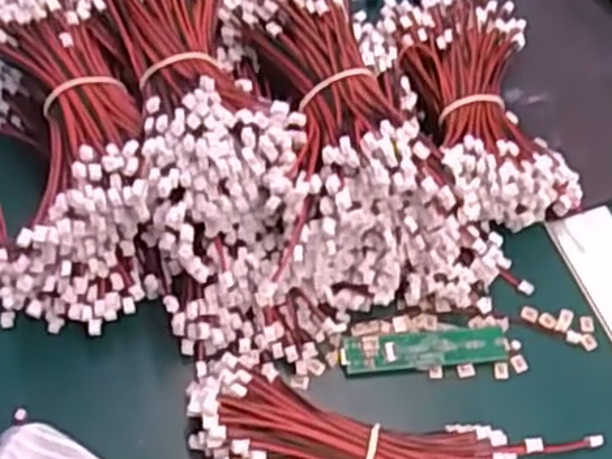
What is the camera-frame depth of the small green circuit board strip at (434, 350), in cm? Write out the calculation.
Edges: (339, 358), (509, 340)
Actual span across the view ≈ 8.9 cm
Span in pixels = √((509 − 339)² + (358 − 340)²) = 171 px
Focal length ≈ 820 px
Distance from the camera = focal length × actual span ÷ span in pixels = 820 × 8.9 ÷ 171 = 42.7 cm
